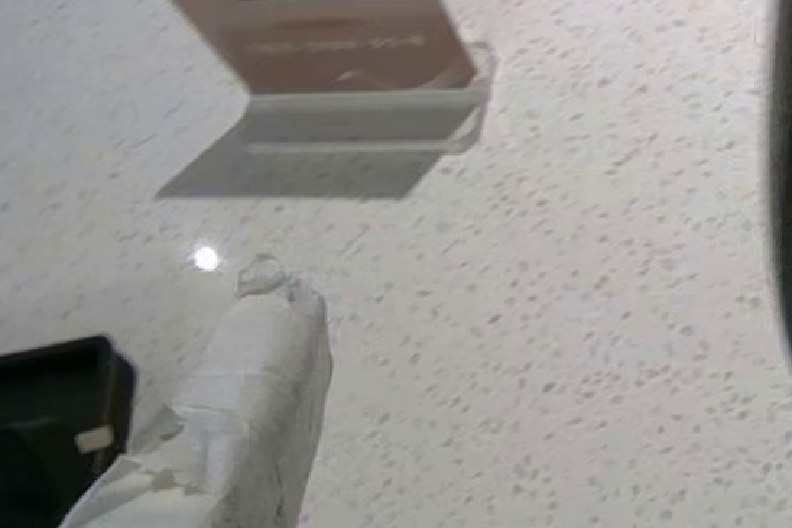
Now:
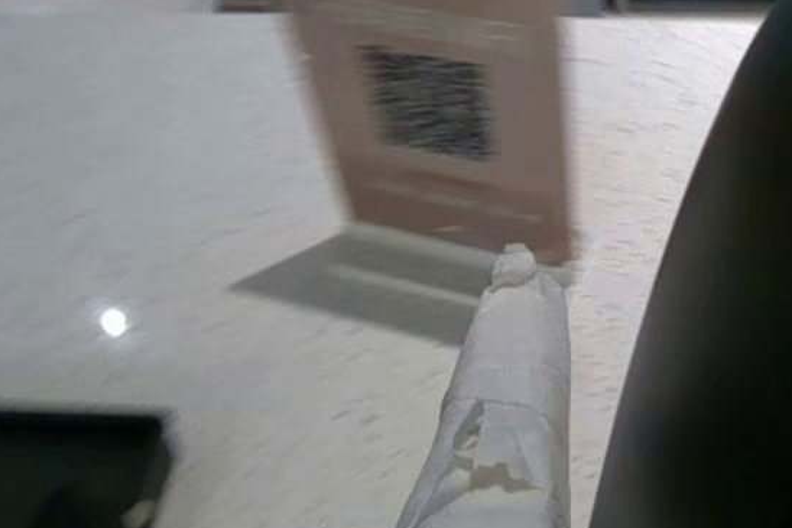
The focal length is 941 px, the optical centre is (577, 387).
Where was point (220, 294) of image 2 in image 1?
[149, 204]
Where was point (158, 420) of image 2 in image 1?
[104, 344]
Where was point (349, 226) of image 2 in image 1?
[253, 102]
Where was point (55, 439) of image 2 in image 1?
[24, 382]
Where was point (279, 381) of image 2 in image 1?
[216, 276]
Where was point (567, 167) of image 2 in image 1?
out of view
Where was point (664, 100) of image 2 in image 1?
out of view
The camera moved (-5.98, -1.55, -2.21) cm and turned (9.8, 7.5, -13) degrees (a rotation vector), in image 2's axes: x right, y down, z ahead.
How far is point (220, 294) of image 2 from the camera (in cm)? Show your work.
In image 1: (149, 204)
Lens distortion: small
With the camera's turn undone = (149, 204) rotated by (-9.8, -7.5, 13) degrees = (43, 250)
Disparity in x = 43 - 220 = -177 px
Pixels from centre = 43 - 577 = -534 px
Depth = (focal length × move right - pixels from centre × move ahead) / disparity = (941 × (-5.98) - (-534) × (-2.21)) / (-177) = (-5627.18 - 1180.14) / (-177) = -6807.32 / (-177) = 38.5 cm
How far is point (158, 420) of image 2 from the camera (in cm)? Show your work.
In image 1: (104, 344)
Lens distortion: small
With the camera's turn undone = (104, 344) rotated by (-9.8, -7.5, 13) degrees = (-54, 379)
Disparity in x = -54 - 158 = -212 px
Pixels from centre = -54 - 577 = -631 px
Depth = (focal length × move right - pixels from centre × move ahead) / disparity = (941 × (-5.98) - (-631) × (-2.21)) / (-212) = (-5627.18 - 1394.51) / (-212) = -7021.69 / (-212) = 33.1 cm
